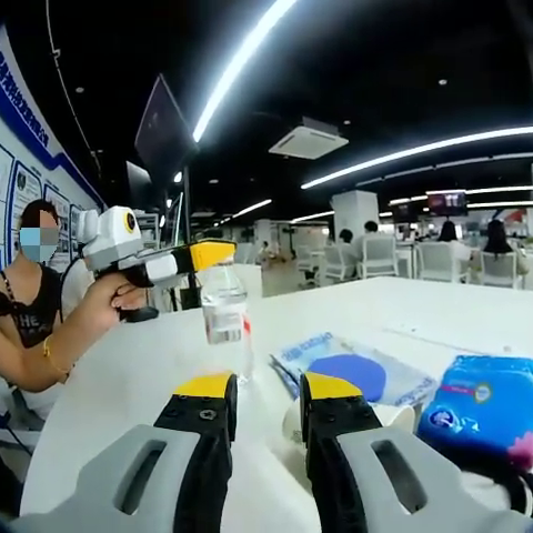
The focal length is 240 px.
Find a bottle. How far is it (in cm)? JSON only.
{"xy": [223, 294], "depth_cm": 26.5}
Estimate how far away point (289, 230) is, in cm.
524.0
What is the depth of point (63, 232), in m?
2.393
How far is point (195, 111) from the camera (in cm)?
242.0
